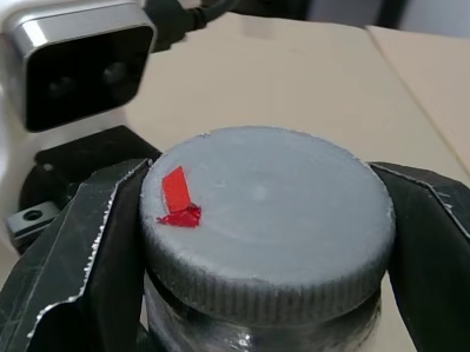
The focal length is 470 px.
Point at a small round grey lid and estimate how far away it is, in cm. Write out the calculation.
Location: (289, 247)
Edge pixels: (143, 226), (394, 226)
Span in pixels = 394 - 143 = 251 px
True span ≈ 4.4 cm
Depth = focal length · true span / span in pixels = 470 · 4.4 / 251 = 8.2 cm
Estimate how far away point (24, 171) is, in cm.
15.2
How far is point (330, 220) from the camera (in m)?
0.08
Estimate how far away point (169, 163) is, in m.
0.09
